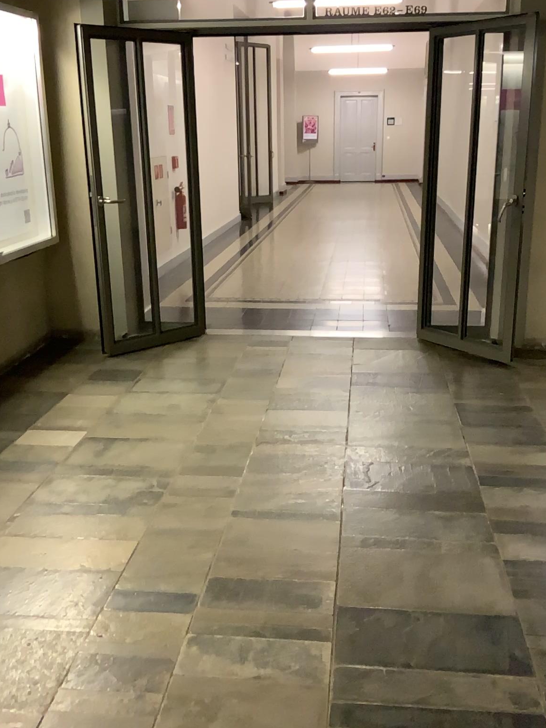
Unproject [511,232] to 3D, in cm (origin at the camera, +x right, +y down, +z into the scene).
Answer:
(147, -81, 462)

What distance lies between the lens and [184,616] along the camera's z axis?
2.47 meters

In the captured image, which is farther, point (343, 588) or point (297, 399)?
point (297, 399)

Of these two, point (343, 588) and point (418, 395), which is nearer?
point (343, 588)

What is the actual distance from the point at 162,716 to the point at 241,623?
430mm

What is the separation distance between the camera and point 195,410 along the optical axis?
13.6 feet

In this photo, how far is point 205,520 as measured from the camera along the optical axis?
3.06 meters

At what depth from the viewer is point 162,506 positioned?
125 inches

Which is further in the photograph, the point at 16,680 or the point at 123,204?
the point at 123,204

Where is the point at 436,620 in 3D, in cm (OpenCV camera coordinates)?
(52, 81, 242)

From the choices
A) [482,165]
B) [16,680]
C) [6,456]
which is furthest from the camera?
[482,165]

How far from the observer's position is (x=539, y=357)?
4953 mm

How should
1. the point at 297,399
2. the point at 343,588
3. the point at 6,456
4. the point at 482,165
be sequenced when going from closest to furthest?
1. the point at 343,588
2. the point at 6,456
3. the point at 297,399
4. the point at 482,165

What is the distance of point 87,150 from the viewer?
4.77 metres

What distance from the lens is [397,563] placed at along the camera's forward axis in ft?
8.94

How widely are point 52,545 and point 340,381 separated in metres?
2.13

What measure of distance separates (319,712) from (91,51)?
4.05 m

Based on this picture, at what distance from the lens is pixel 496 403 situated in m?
4.22

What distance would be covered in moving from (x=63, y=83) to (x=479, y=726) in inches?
169

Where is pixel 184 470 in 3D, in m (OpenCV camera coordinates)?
(-0.40, 0.49, 3.48)

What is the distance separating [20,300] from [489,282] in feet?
9.86

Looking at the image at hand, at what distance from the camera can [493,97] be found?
451cm

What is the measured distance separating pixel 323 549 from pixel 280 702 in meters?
0.79
